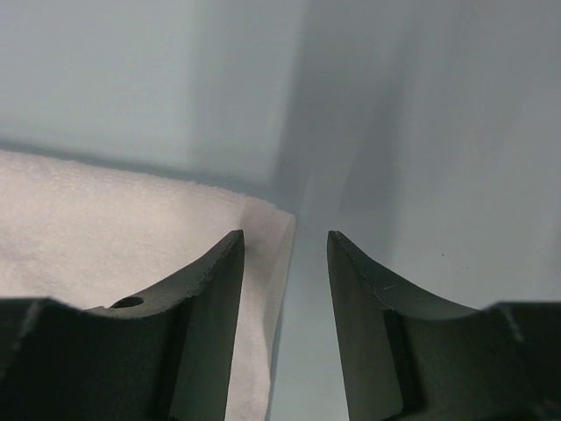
Estimate how far from the lens the point at column 197, row 133 is. In m, please. Roughly is fine. -> 0.16 m.
distance from the point at column 197, row 133 to the point at column 398, row 224? In m, please. Roughly is fine. -> 0.10 m.
distance from camera to the point at column 158, row 103? In m, please. Roughly is fine. -> 0.16 m.
How far away does the point at column 479, row 49 sit from the point where this was shot? In m, please. Roughly is fine. -> 0.13 m.
Give me the direct distance from the point at column 227, row 30 to the point at column 158, row 103. In m, please. Roughly is fine. -> 0.05 m.
